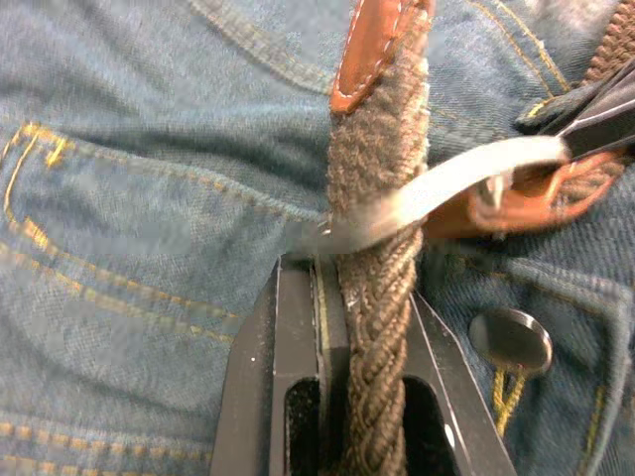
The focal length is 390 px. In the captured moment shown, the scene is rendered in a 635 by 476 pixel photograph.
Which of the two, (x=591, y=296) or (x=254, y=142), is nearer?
(x=591, y=296)

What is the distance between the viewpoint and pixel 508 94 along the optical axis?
128 mm

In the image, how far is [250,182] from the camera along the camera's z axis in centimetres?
11.8

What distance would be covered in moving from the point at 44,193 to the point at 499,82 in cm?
14.5

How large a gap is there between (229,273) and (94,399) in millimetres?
44

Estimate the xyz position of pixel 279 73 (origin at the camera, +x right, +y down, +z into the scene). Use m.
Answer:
(-0.014, -0.059, 0.140)

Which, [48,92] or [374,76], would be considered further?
[48,92]

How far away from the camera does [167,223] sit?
0.108 m

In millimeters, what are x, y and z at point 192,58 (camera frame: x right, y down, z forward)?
(-44, -63, 137)

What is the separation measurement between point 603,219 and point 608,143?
0.015m

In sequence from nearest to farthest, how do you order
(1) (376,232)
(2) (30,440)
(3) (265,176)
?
1. (1) (376,232)
2. (2) (30,440)
3. (3) (265,176)

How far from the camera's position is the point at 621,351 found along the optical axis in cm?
7.1

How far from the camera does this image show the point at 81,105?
0.403 feet

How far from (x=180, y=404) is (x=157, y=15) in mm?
131

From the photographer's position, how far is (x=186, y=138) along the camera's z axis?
4.65 inches

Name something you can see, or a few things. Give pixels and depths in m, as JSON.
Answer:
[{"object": "braided strap", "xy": [383, 179], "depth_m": 0.061}, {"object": "silver buckle", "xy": [446, 183], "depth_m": 0.062}]

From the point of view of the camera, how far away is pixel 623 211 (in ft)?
0.245

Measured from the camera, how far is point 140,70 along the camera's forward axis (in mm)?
131
